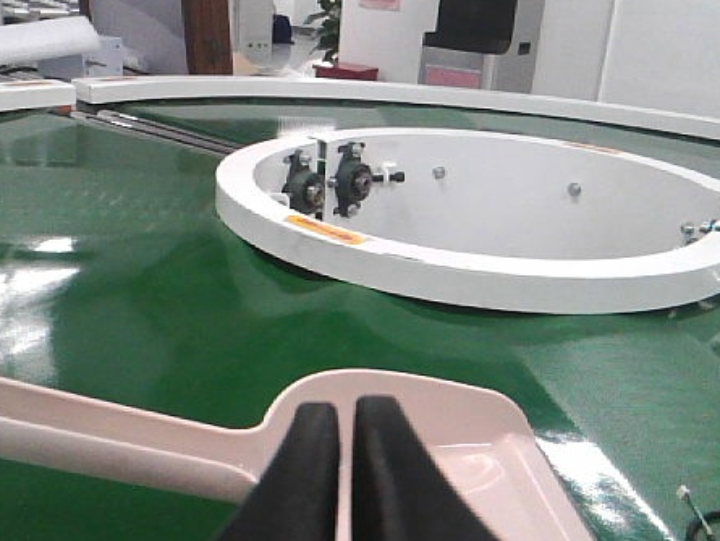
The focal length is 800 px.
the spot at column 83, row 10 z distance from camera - 85 inches
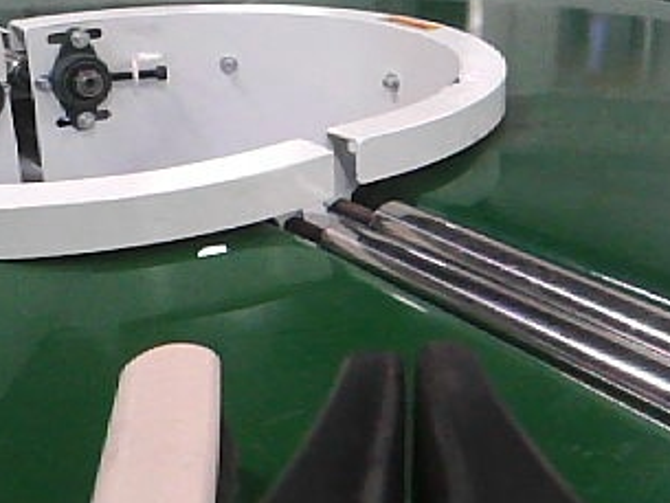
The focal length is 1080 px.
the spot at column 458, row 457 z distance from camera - 4 inches
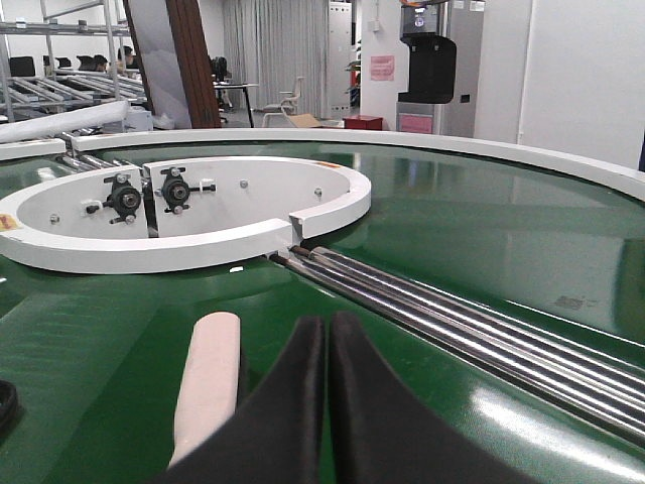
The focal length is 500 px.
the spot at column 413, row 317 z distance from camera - 20 inches
